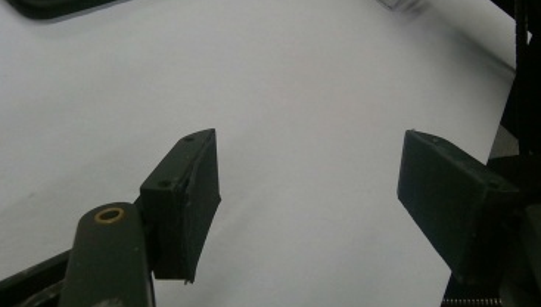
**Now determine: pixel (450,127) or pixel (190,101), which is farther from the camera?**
Pixel (450,127).

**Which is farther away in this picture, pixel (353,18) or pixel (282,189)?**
Pixel (353,18).

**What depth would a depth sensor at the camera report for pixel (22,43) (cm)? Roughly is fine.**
Around 17 centimeters.

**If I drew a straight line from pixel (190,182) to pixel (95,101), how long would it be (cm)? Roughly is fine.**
Around 12 centimeters.

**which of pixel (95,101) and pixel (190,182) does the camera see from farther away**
Pixel (95,101).

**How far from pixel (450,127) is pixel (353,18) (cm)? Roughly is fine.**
Around 14 centimeters.

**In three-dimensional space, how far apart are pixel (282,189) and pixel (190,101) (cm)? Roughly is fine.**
Around 8 centimeters.

